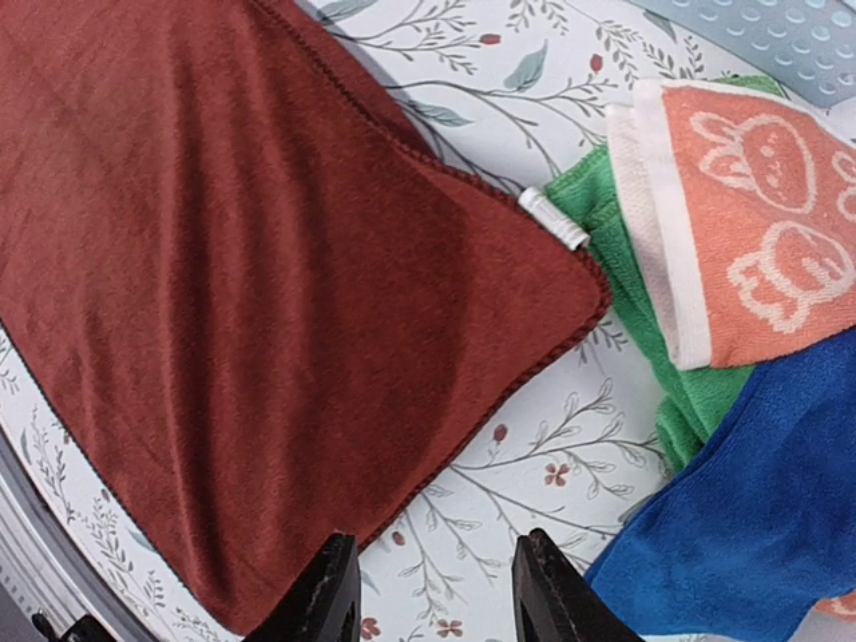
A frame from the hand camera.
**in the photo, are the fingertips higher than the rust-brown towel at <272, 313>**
no

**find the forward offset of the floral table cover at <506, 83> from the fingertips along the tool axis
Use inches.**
around 5.8 in

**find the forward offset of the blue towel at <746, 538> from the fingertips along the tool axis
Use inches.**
around 0.9 in

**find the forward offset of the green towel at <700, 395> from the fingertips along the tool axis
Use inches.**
around 2.5 in

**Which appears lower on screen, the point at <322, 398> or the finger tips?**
the finger tips

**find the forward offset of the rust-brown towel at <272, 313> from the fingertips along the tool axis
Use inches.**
around 4.5 in

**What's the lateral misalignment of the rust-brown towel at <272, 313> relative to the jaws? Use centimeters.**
left: 7.1 cm

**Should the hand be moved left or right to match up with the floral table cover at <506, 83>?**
right

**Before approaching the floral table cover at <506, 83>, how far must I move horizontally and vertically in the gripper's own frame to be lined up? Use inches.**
right: 1.3 in, then up: 4.1 in

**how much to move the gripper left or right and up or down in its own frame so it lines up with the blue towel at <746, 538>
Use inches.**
right: 4.9 in, then down: 1.9 in

